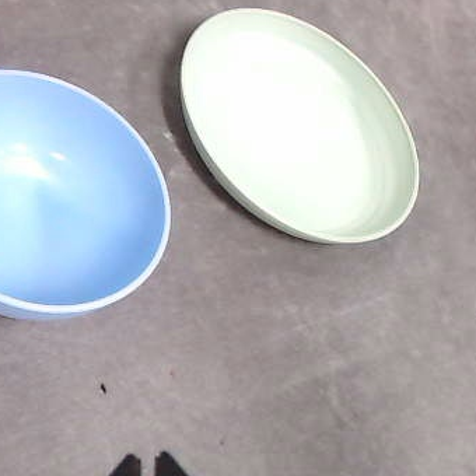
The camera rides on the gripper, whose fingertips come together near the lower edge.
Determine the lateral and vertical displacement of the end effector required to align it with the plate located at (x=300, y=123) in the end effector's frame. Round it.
right by 12 cm, up by 4 cm

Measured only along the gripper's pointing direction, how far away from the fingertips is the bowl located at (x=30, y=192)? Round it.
26 cm

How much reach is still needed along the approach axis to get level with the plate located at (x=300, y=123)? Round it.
41 cm

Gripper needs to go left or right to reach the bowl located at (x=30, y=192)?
left

